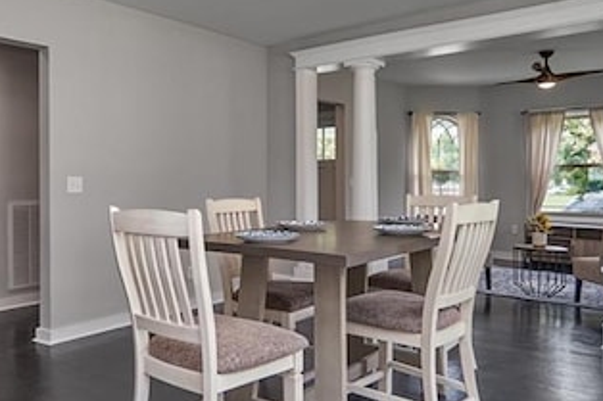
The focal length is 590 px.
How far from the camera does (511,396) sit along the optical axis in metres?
3.25

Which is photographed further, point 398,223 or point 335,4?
point 335,4

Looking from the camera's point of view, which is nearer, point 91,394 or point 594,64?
point 91,394

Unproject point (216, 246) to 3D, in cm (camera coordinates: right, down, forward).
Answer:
(-35, 19, 238)

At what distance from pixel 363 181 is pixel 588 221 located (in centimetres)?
421

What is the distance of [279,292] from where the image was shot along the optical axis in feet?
9.81

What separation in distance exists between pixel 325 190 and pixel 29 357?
487 cm

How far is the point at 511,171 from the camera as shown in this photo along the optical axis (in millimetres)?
8904

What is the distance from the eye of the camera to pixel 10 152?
16.1 ft

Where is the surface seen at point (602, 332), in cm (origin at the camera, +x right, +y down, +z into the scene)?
(216, 96, 468)

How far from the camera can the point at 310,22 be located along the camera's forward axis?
5.17 metres

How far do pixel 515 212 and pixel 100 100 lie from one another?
254 inches

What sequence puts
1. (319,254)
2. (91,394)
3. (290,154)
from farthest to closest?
(290,154) → (91,394) → (319,254)

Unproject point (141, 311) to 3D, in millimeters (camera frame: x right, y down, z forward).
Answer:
(-569, 391, 2038)

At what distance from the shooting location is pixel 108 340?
4103 millimetres

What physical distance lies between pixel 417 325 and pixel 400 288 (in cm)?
92

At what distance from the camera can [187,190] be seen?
5115 millimetres

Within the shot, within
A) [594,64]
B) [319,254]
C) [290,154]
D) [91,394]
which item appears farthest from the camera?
[594,64]

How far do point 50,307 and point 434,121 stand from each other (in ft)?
21.4

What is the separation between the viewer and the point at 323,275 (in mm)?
2290

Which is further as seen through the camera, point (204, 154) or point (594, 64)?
point (594, 64)

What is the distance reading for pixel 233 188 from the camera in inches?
220

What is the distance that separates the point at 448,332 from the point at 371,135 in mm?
3195
